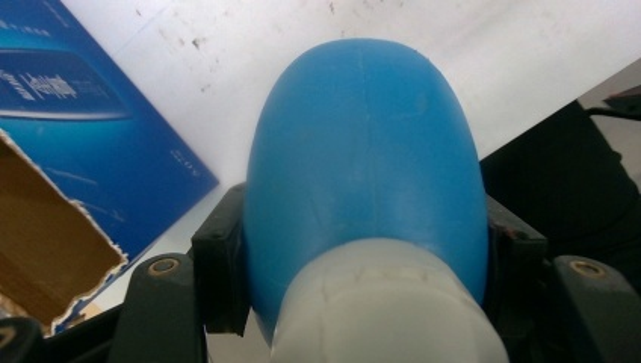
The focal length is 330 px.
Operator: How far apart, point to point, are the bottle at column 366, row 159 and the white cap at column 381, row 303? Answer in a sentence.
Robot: The distance is about 0.033m.
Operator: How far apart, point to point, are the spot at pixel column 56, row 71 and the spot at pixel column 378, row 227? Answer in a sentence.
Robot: The distance is about 0.278m.
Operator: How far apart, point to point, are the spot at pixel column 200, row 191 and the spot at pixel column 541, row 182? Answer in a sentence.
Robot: The distance is about 0.437m.
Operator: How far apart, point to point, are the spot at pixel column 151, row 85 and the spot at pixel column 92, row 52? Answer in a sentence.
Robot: The distance is about 0.054m.
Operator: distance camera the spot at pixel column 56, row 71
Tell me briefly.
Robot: Depth: 0.236m.
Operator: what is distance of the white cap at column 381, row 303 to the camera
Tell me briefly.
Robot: Around 0.051m.
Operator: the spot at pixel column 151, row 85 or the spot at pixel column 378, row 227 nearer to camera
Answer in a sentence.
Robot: That's the spot at pixel column 378, row 227.
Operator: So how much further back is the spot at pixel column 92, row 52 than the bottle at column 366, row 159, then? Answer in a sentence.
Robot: That's about 0.221m.
